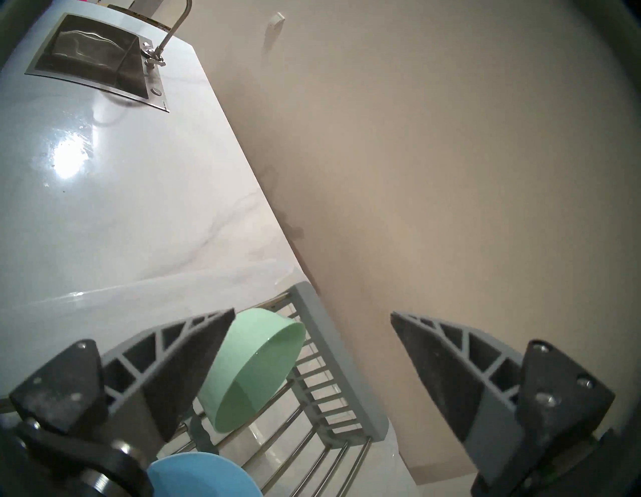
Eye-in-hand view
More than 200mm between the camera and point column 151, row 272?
yes
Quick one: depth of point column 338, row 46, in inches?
36.7in
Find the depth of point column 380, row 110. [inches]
34.4in
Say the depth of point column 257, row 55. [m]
1.140m
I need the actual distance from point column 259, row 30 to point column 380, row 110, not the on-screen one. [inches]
34.7in
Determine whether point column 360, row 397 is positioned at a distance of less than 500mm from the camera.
yes
